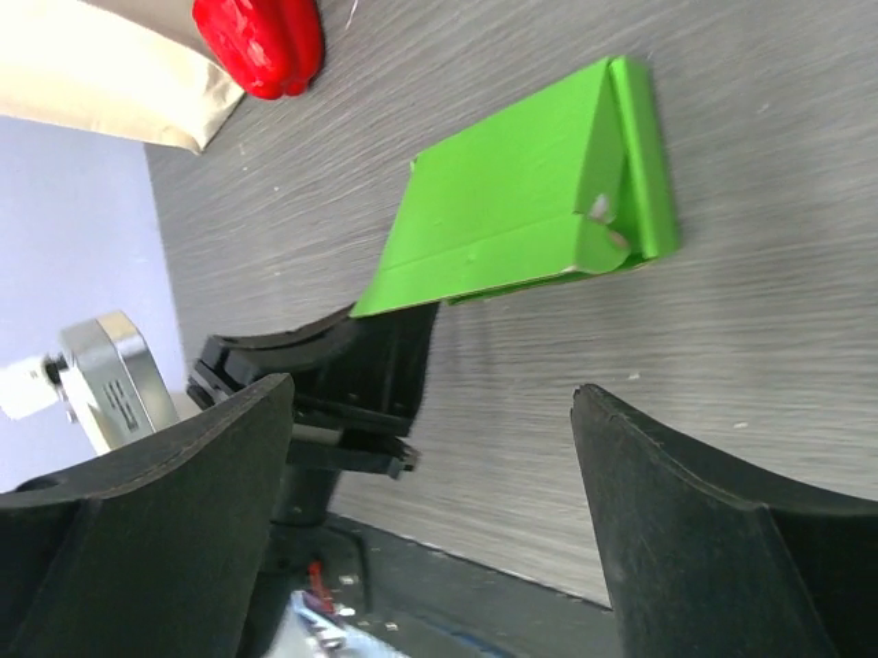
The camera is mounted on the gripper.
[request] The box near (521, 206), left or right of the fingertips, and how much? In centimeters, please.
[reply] right 3.3
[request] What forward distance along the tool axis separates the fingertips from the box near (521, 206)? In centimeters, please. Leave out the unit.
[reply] 8.6
